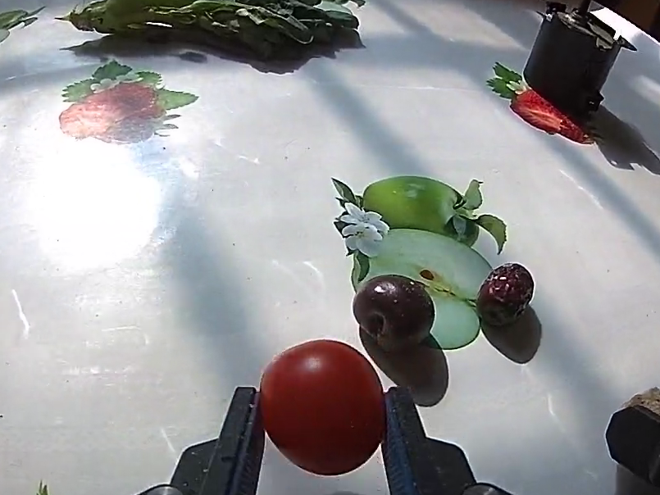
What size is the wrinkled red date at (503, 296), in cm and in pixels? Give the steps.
Real span ≈ 2.0 cm
Endpoints: (491, 271), (515, 320)
Span in pixels = √((515 − 491)² + (320 − 271)²) = 55 px
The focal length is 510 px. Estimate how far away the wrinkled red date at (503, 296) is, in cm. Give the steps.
Distance from the camera = focal length × real span / span in pixels = 510 × 2.0 / 55 = 18.5 cm
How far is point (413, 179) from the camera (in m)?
0.228
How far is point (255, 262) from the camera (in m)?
0.184
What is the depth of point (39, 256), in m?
0.172
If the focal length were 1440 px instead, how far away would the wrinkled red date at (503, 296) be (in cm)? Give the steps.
Distance from the camera = focal length × real span / span in pixels = 1440 × 2.0 / 55 = 52.4 cm
